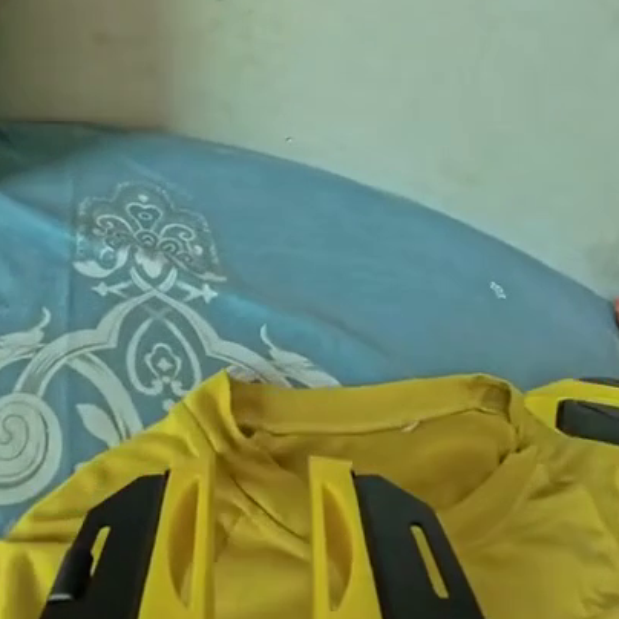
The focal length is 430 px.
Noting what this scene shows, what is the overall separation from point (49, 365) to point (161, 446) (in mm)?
101

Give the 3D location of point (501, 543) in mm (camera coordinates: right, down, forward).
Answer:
(157, 168, 287)

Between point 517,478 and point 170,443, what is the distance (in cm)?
29.8

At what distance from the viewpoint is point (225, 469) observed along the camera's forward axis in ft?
0.747

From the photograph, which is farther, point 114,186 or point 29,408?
point 114,186

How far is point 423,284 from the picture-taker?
1.643ft

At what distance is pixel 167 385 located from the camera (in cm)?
27.3

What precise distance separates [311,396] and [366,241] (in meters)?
0.252

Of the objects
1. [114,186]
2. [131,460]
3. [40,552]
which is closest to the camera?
[40,552]

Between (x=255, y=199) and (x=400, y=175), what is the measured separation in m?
0.276

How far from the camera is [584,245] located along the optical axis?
833 mm

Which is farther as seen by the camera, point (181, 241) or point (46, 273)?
point (181, 241)

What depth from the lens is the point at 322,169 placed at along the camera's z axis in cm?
61.0

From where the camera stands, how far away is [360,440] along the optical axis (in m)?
0.301

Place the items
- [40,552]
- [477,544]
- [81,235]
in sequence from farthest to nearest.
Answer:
1. [81,235]
2. [477,544]
3. [40,552]

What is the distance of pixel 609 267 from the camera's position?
0.895m

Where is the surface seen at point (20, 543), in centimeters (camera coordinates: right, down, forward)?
(-13.9, 10.0, 15.4)

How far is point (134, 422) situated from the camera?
9.64 inches

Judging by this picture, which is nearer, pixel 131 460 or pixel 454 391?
pixel 131 460

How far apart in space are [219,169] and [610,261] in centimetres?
85.8

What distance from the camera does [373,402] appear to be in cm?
33.2

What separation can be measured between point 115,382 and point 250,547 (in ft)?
0.448

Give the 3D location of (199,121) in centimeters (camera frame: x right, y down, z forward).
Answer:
(-12.7, -24.4, 53.3)
